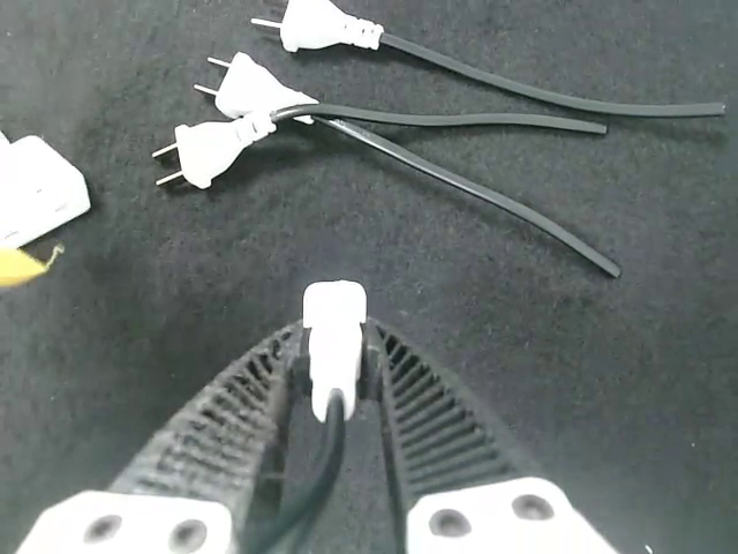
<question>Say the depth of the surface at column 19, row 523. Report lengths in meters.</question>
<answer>0.192</answer>
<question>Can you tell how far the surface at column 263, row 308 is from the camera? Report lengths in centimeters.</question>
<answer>19.9</answer>
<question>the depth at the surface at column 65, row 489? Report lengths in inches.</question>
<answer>7.6</answer>
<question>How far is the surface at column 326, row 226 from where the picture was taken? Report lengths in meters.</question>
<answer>0.203</answer>
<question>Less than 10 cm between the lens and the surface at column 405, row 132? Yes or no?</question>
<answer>No.</answer>
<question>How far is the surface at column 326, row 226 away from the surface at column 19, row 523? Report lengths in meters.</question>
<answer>0.158</answer>
